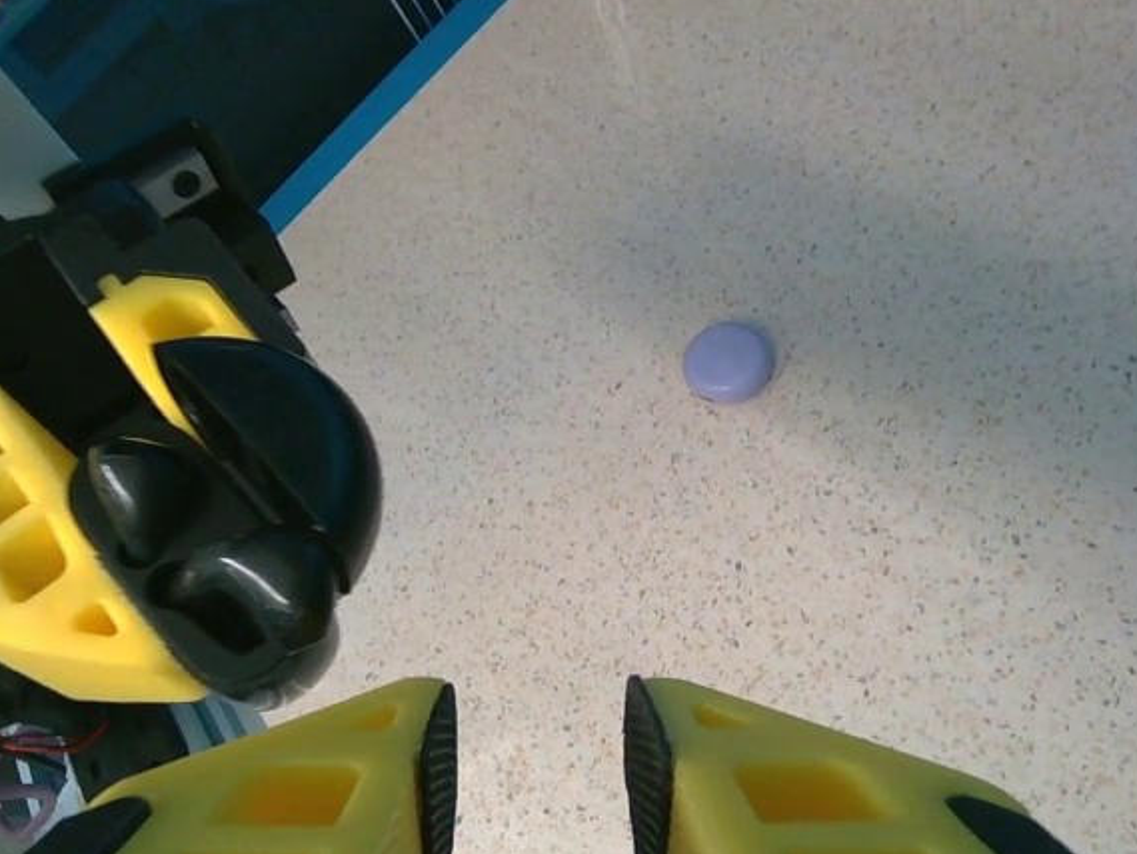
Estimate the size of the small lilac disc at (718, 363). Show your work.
Actual span ≈ 4.9 cm
Opposite edges: (684, 363), (774, 363)
Apparent span = 774 - 684 = 90 px
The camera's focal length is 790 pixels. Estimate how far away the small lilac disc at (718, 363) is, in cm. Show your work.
Distance from the camera = focal length · actual span / apparent span = 790 · 4.9 / 90 = 43.0 cm
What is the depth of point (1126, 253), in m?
0.388
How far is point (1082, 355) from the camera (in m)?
0.374
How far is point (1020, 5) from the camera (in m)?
0.486
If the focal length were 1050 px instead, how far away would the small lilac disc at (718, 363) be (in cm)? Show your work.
Distance from the camera = focal length · actual span / apparent span = 1050 · 4.9 / 90 = 57.2 cm
